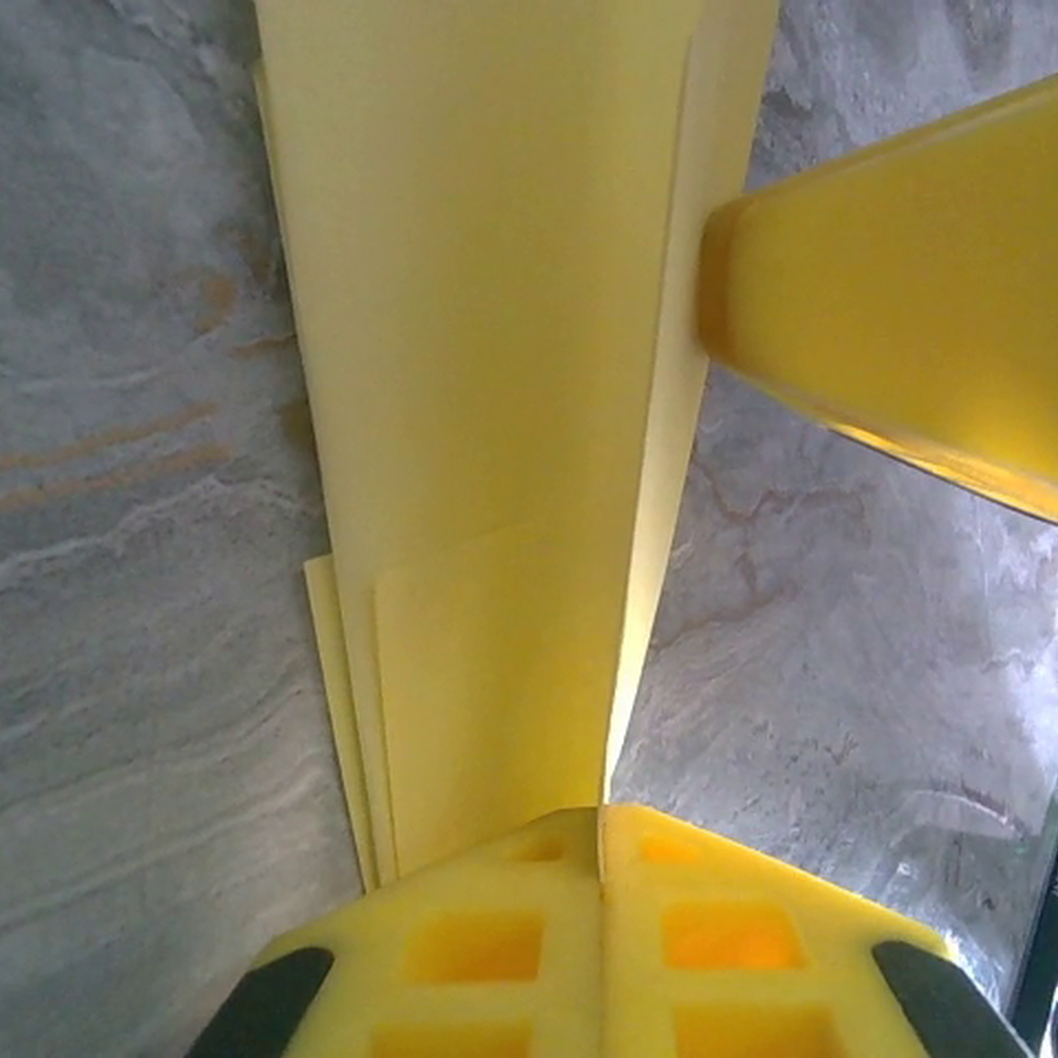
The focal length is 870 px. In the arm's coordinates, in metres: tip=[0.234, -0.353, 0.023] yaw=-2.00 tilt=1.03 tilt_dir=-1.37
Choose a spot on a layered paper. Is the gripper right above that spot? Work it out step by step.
Layered paper: pixel (505, 397)
Where the gripper would land: (526, 841)
Gap right in the image ≈ -0.010 m
Gap up in the image ≈ 0.048 m
Image right, in the arm's axes = (cos(yaw), sin(yaw)) = (cos(-2.00), sin(-2.00)) = (-0.416, -0.909)
Image up, in the arm's axes = (-sin(yaw), cos(yaw)) = (0.909, -0.416)
Move = gap right · image right + gap up · image up = -0.010 · (-0.416, -0.909) + 0.048 · (0.909, -0.416) = (0.048, -0.011) m
Goal = tip + move = (0.234, -0.353) + (0.048, -0.011) = (0.282, -0.364) m
Distance to move = √(0.048² + (-0.011)²) = 0.049 m
Lined up (within 0.02 m)? 0.049 ≥ 0.02, so no
